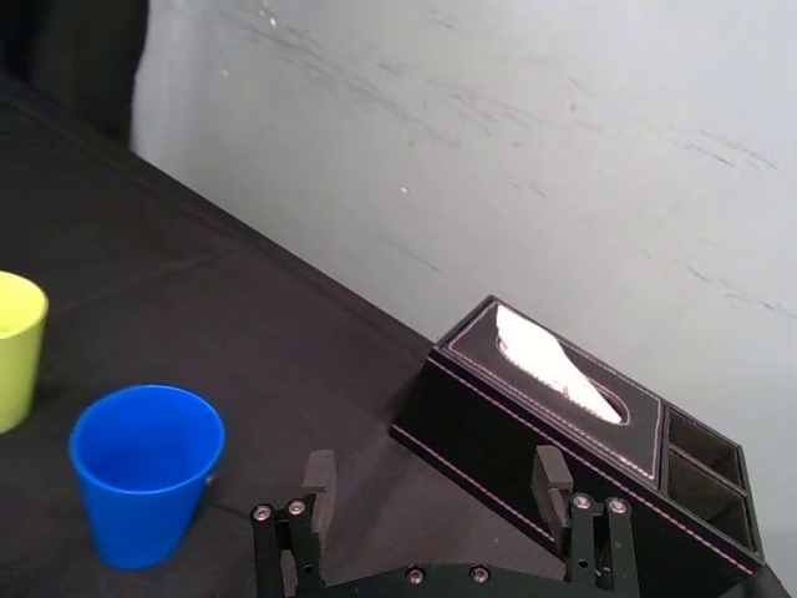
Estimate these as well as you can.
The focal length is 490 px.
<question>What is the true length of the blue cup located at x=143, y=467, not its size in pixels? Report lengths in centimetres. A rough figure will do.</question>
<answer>9 cm</answer>
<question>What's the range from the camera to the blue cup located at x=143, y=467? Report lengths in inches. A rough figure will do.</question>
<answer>11 in</answer>
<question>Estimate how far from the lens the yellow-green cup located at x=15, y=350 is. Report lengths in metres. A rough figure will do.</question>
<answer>0.25 m</answer>
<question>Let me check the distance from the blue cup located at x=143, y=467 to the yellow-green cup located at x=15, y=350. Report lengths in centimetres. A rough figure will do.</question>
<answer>9 cm</answer>
